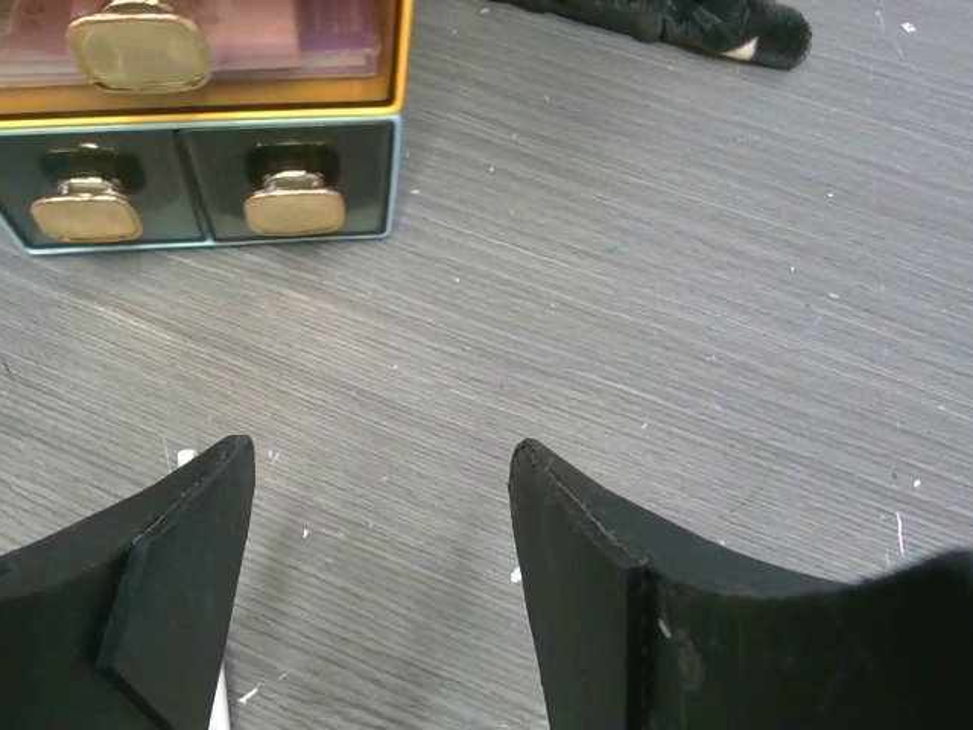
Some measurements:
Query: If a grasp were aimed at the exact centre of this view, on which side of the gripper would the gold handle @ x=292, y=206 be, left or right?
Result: Left
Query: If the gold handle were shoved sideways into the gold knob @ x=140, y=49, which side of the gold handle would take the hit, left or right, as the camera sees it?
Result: Left
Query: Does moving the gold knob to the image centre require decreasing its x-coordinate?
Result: No
